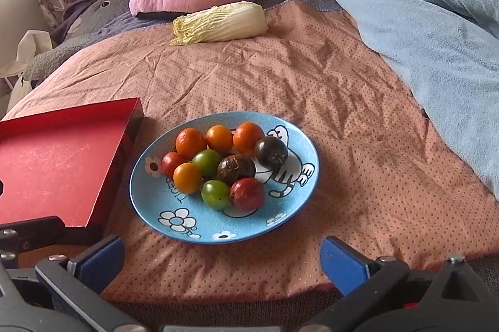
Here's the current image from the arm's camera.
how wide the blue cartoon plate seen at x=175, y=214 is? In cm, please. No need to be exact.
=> 20 cm wide.
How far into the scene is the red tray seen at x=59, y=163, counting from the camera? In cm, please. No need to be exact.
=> 41 cm or so.
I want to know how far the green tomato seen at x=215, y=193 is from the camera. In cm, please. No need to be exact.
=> Somewhere near 30 cm.
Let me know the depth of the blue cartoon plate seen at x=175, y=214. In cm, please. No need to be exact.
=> Estimated at 32 cm.
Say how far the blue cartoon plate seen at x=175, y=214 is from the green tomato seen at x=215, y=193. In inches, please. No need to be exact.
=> Best guess: 2 in.
